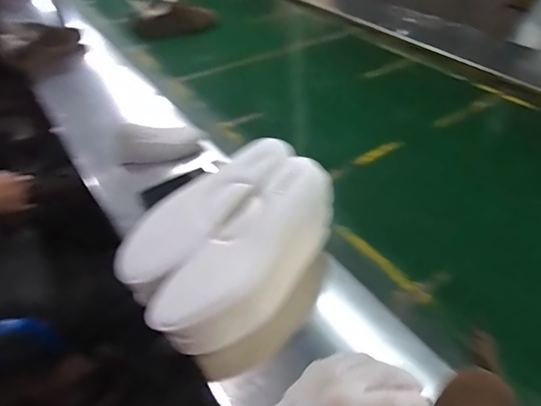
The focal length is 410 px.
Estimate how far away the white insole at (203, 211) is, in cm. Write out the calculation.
Opposite edges: (121, 282), (270, 138)
Real size: about 27.5 cm
Apparent size = sqrt((270 - 121)^2 + (282 - 138)^2) = 207 px
Distance = focal length * real size / apparent size = 410 * 27.5 / 207 = 54.5 cm
